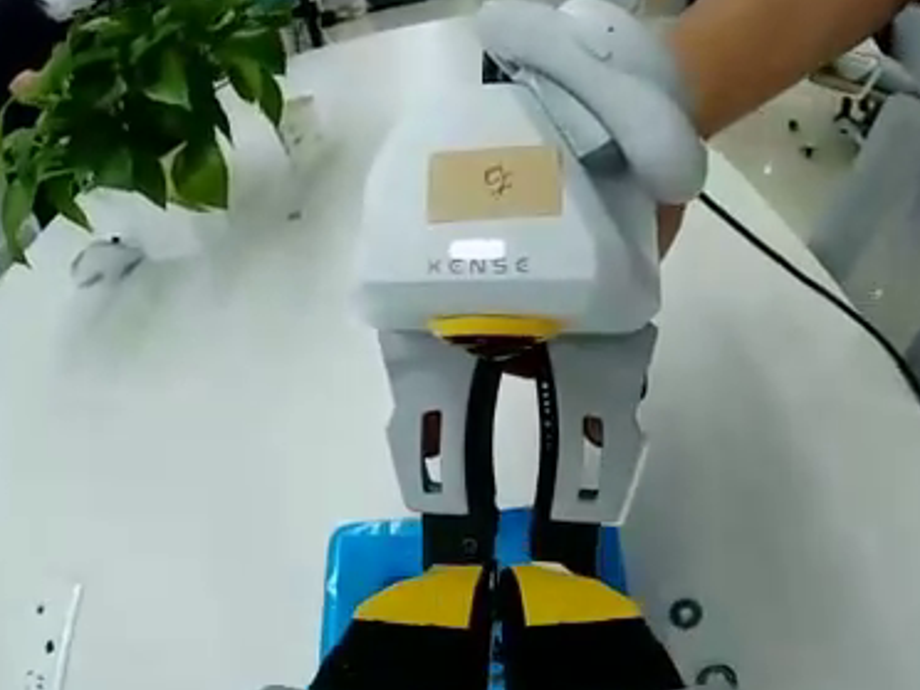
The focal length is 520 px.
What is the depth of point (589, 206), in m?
0.095
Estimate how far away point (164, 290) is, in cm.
48.2
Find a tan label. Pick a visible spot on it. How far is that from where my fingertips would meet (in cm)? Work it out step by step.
Where the fingertips would meet: pixel (508, 576), depth ≈ 11.6 cm
Tan label: pixel (495, 181), depth ≈ 9.5 cm
Forward = object depth - fingertip depth = 9.5 - 11.6 = -2.1 cm
Right of the fingertips ≈ -0.3 cm
Down from the fingertips ≈ -8.7 cm
Straight-line distance = √(forward² + right² + down²) = √((-2.1)² + (-0.3)² + (-8.7)²) = 9.0 cm
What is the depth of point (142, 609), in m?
0.229
